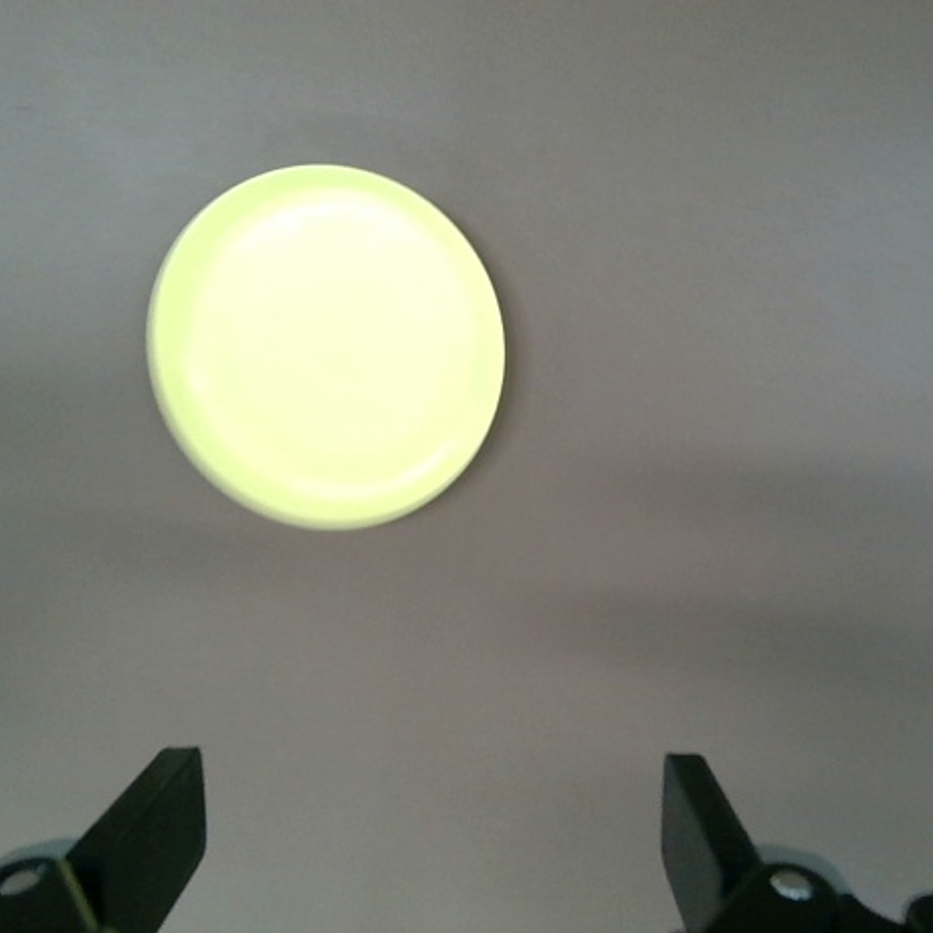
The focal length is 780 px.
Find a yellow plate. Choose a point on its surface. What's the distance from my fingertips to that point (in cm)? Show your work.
Where the fingertips would meet: pixel (442, 772), depth: about 16.4 cm
Yellow plate: pixel (324, 322), depth: about 41.6 cm
Forward = object depth - fingertip depth = 41.6 - 16.4 = 25.2 cm
Right of the fingertips: about -8.0 cm
Down from the fingertips: about -14.8 cm
Total distance = sqrt(forward^2 + right^2 + down^2) = sqrt(25.2^2 + (-8.0)^2 + (-14.8)^2) = 30.3 cm
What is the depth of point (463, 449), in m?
0.418
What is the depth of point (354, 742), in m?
0.476
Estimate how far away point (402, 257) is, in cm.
40.5
